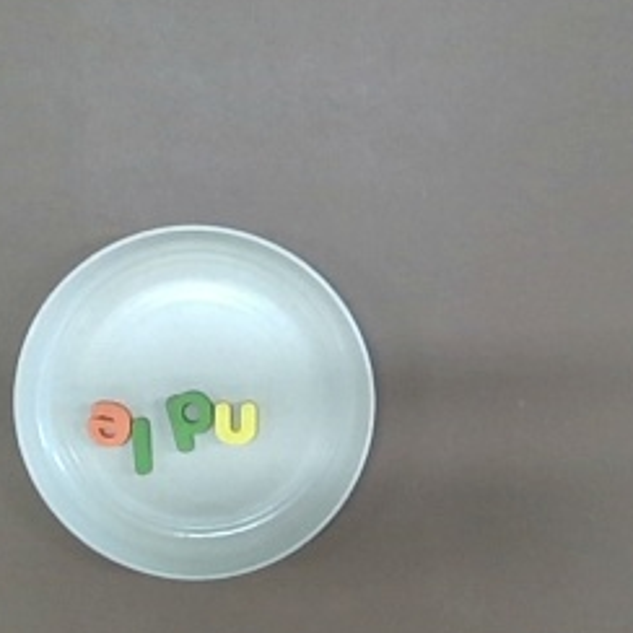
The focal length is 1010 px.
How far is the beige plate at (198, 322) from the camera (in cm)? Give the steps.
Real span ≈ 19.9 cm
Edges: (14, 403), (374, 403)
Span in pixels = 374 − 14 = 360 px
Depth = focal length × real span ÷ span in pixels = 1010 × 19.9 ÷ 360 = 55.8 cm
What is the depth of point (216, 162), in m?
0.565
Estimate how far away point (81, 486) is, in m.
0.568
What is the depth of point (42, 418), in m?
0.561
